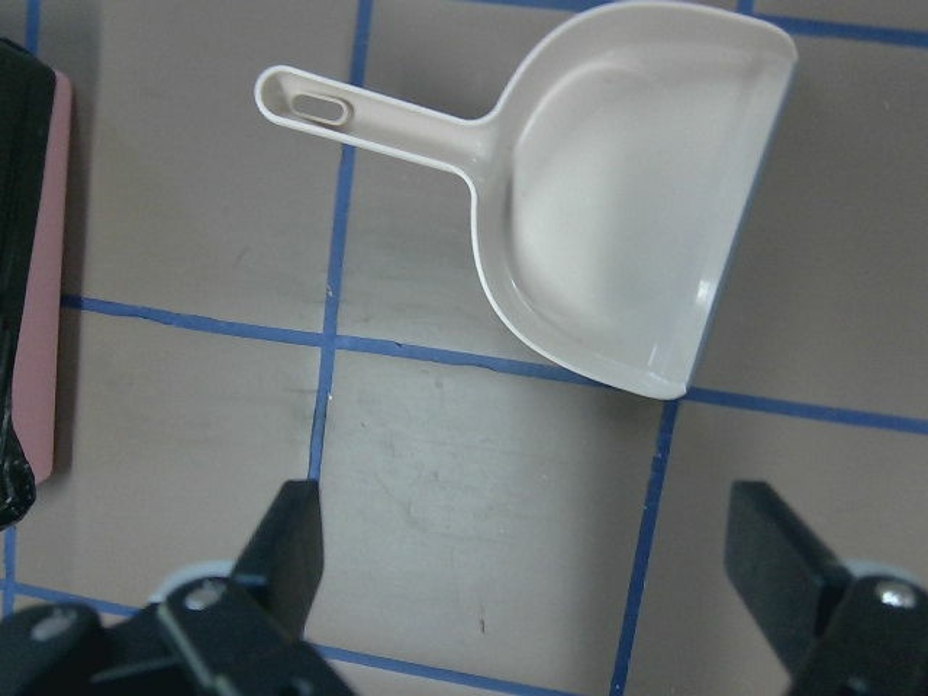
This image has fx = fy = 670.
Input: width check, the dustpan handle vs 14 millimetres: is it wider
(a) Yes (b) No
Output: a
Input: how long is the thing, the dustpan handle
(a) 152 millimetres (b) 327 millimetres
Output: a
